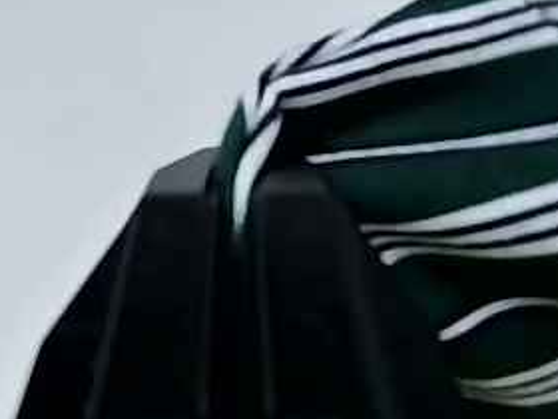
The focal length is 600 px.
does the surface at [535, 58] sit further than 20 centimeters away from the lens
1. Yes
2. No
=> 2
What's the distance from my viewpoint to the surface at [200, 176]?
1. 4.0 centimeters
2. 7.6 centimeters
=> 2
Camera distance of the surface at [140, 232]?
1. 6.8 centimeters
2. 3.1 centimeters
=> 1
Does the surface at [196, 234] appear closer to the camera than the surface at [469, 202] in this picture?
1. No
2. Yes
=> 2
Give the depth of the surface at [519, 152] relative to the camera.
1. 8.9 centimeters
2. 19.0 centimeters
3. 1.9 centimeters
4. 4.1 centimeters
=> 1
